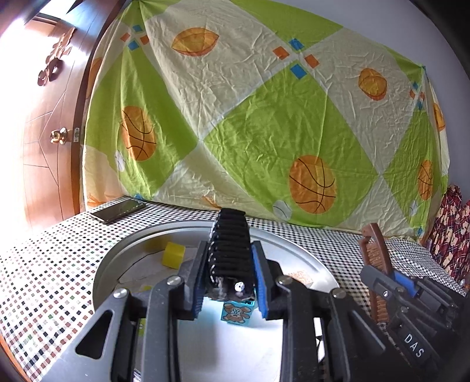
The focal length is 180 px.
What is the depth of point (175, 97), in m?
0.421
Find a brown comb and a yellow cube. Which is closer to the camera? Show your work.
Brown comb: at (376, 255), depth ≈ 11.8 cm
Yellow cube: at (173, 254), depth ≈ 24.0 cm
Depths: 11.8 < 24.0
Closer: brown comb
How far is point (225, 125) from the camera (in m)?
0.429
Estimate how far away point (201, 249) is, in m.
0.109
